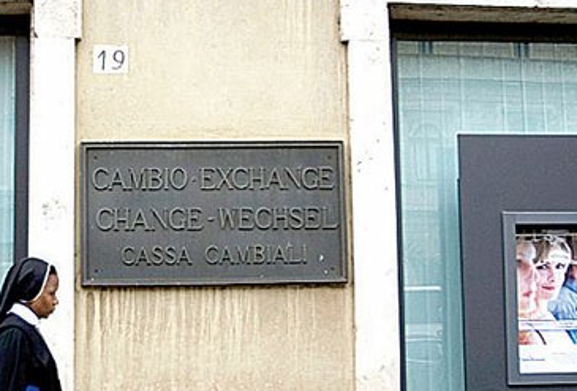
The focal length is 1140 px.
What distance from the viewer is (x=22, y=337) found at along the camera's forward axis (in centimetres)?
501

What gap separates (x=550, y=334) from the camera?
6981 mm

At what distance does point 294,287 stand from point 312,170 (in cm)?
69

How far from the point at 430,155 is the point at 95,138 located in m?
2.07

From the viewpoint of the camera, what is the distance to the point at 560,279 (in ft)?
23.2

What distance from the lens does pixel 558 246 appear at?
7077 millimetres

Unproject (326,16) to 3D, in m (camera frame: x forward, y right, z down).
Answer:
(6.83, 0.22, -1.05)

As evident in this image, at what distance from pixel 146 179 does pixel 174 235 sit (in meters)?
0.36

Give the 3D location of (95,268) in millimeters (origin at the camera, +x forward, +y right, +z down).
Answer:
(6404, -1094, 412)

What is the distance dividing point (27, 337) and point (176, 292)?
1.56 m

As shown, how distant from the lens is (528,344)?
6.94m

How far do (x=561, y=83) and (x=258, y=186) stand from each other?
214cm

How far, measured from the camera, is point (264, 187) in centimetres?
663

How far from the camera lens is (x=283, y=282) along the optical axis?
6549 millimetres

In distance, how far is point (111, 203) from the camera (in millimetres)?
6476

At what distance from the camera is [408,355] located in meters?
6.96

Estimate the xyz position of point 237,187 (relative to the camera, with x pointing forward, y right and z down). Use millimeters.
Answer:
(6603, -294, -45)

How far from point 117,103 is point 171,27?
551 millimetres
